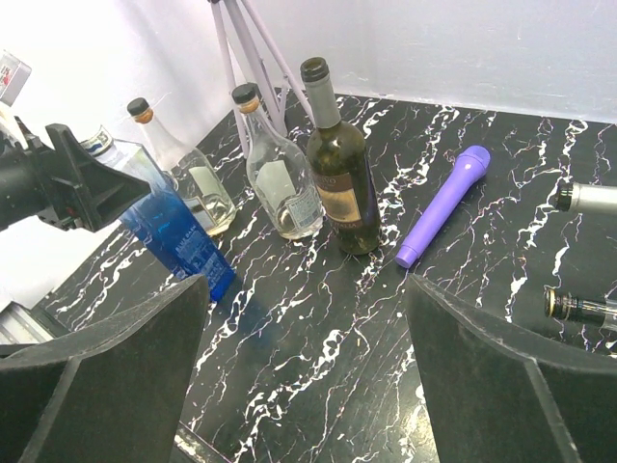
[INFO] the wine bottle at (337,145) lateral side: right
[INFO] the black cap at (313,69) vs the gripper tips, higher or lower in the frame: higher
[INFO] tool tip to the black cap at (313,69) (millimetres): 287
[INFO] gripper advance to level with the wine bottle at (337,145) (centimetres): 27.4
